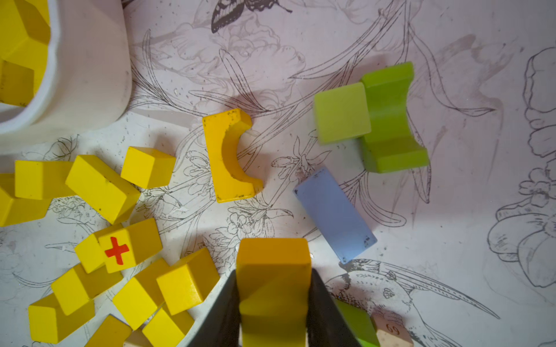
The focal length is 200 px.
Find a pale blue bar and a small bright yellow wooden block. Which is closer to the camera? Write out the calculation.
Pale blue bar: pixel (334, 215), depth ≈ 13.8 cm
Small bright yellow wooden block: pixel (274, 258), depth ≈ 8.0 cm
Depths: 8.0 < 13.8
Closer to the camera: small bright yellow wooden block
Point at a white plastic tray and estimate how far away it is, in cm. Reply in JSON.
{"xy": [90, 74], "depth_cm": 13.2}
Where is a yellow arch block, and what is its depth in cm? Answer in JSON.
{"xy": [228, 155], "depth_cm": 14.7}
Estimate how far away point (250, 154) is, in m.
0.16
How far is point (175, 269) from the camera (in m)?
0.14
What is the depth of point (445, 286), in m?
0.14
